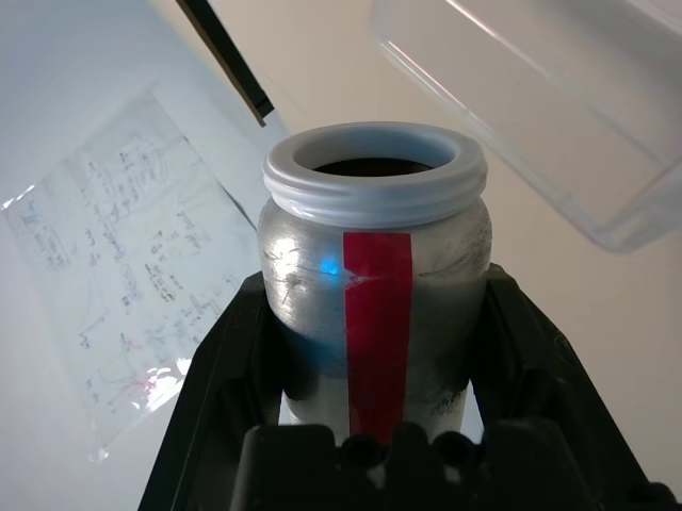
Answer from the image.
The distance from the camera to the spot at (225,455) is 7.4 centimeters.
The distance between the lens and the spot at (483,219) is 8.4 centimeters.
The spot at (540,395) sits 7.7 centimeters from the camera.
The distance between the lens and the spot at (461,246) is 7.8 centimeters.
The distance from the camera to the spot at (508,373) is 8.2 centimeters.
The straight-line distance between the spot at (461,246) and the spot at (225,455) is 5.7 centimeters.
